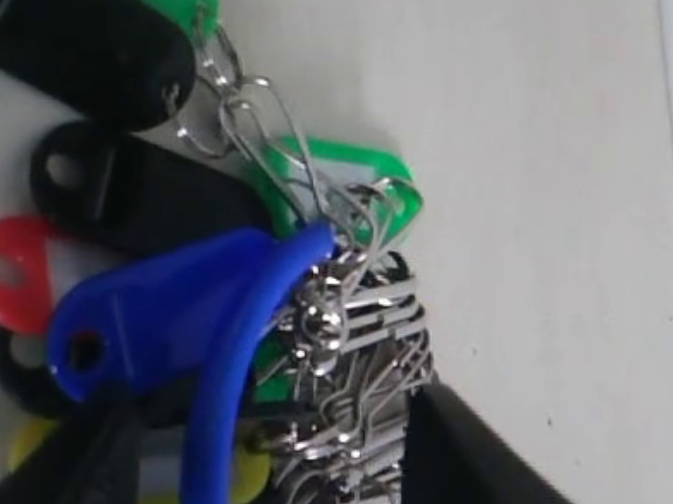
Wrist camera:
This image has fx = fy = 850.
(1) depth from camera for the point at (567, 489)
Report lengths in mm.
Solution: It's 246 mm away.
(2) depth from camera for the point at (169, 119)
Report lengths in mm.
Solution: It's 148 mm away.
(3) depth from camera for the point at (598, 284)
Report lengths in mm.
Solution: It's 251 mm away.
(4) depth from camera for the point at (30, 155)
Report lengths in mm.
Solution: It's 139 mm away.
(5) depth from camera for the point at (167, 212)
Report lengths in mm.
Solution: It's 146 mm away.
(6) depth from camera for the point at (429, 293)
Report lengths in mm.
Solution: It's 205 mm away.
